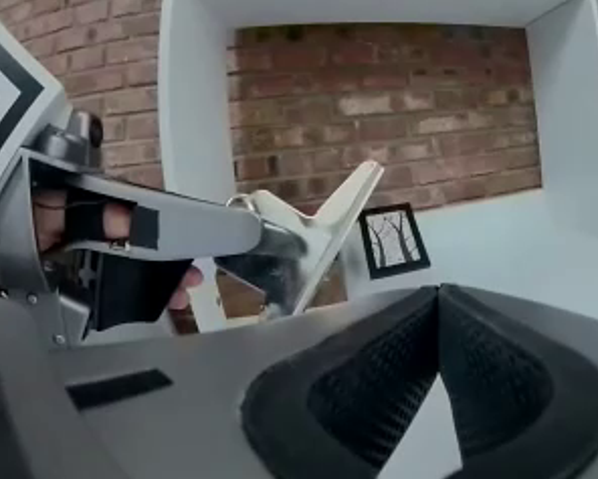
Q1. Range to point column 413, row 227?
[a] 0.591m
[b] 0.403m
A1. [a]

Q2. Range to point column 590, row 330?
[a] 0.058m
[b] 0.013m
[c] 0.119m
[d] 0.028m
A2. [a]

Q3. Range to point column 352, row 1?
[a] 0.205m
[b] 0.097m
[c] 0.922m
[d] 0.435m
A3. [d]

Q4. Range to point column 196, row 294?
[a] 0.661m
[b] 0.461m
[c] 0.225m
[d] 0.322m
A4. [b]

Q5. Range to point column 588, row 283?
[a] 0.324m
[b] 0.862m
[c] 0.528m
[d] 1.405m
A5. [a]

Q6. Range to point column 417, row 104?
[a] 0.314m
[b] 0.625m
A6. [b]

